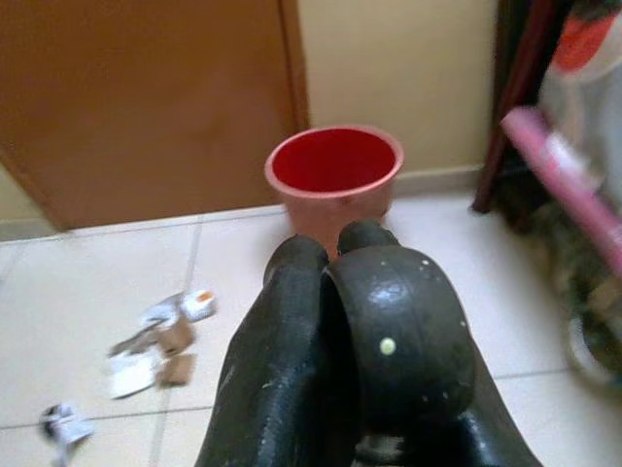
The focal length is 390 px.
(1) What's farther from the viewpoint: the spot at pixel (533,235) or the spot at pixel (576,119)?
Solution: the spot at pixel (533,235)
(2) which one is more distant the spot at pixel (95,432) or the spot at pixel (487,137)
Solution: the spot at pixel (487,137)
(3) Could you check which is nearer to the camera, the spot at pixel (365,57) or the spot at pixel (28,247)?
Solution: the spot at pixel (365,57)
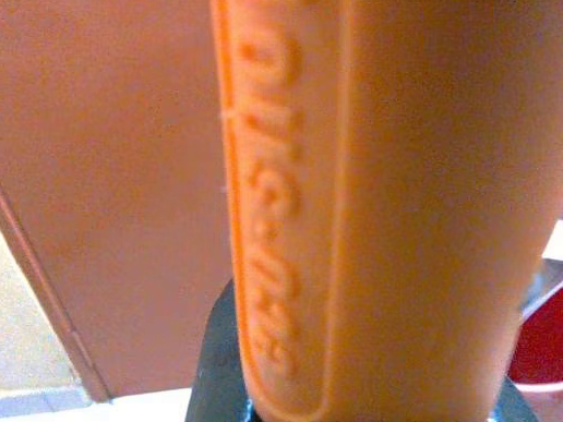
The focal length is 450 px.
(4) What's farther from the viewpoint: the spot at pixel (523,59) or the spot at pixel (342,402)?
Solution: the spot at pixel (342,402)
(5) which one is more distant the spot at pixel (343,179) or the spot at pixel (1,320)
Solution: the spot at pixel (1,320)
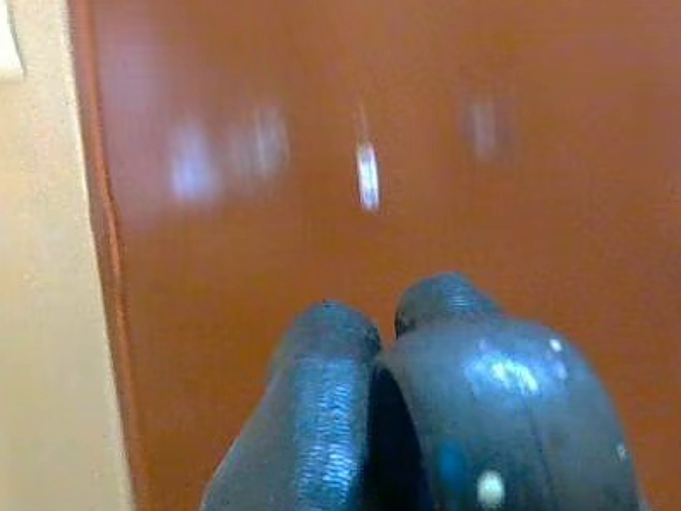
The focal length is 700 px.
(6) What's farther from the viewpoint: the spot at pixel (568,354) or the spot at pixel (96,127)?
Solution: the spot at pixel (96,127)
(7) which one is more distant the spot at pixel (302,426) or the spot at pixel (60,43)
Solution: the spot at pixel (60,43)
